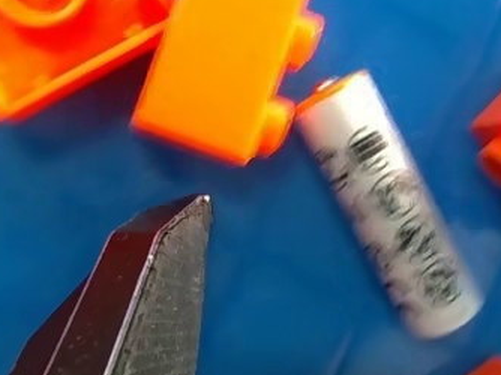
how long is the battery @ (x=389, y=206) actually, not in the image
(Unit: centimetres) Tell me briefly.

The actual length of the battery @ (x=389, y=206) is close to 5.2 centimetres.

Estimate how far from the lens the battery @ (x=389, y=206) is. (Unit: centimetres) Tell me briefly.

Looking through the camera, the battery @ (x=389, y=206) is about 10.7 centimetres away.

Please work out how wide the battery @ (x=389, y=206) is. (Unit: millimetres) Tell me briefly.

The width of the battery @ (x=389, y=206) is 15 millimetres.

